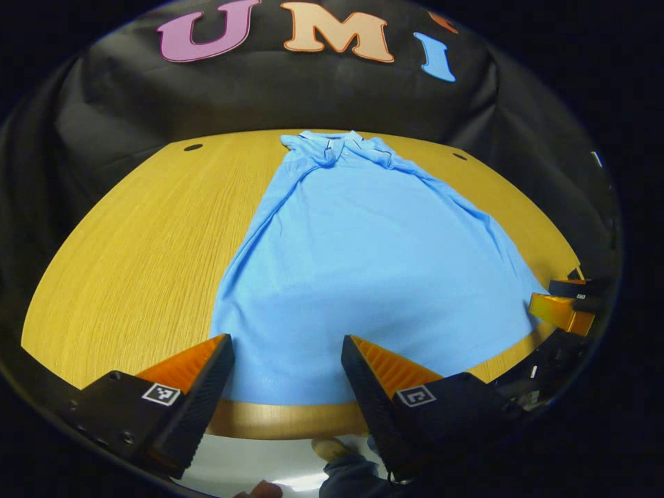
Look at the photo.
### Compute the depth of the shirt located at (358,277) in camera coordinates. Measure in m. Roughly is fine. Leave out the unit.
0.19

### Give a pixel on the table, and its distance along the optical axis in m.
(144,263), 0.17 m

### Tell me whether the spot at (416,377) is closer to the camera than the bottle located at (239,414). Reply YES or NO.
can't see any bottle

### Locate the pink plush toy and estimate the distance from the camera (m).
can't see any pink plush toy

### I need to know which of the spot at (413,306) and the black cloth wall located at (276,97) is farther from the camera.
black cloth wall located at (276,97)

